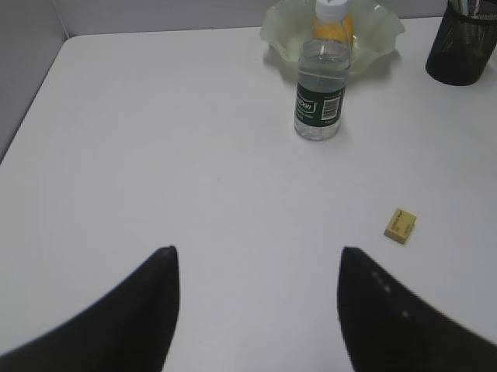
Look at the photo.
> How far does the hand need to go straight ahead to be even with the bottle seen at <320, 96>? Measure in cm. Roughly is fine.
The approach-axis offset between the TCP and the bottle seen at <320, 96> is 34 cm.
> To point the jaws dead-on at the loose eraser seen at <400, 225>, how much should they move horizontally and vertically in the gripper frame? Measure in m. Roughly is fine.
Aligning the claw with the loose eraser seen at <400, 225> in the end effector's frame takes 0.15 m to the right and 0.12 m down.
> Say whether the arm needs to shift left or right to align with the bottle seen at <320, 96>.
The lateral correction needed for the bottle seen at <320, 96> is to the right.
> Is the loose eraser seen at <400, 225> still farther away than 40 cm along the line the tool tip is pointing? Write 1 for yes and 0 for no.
0
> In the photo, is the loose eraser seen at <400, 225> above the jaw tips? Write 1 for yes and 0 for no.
1.
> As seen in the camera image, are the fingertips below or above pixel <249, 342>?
In the camera image, the fingertips are above pixel <249, 342>.
